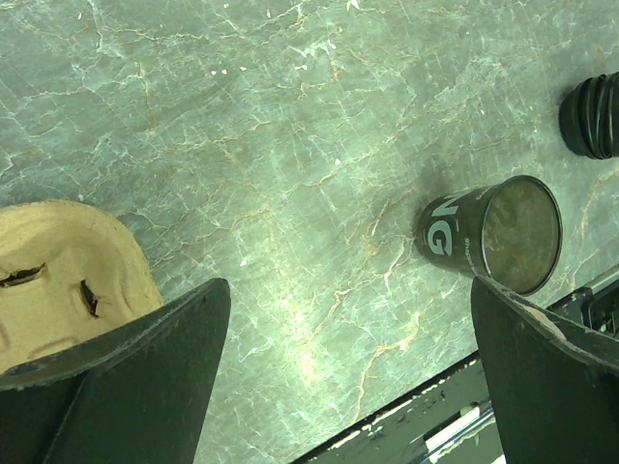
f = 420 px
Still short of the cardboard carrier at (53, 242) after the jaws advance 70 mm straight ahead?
no

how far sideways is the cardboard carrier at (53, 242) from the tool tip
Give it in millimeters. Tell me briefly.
About 137 mm to the left.

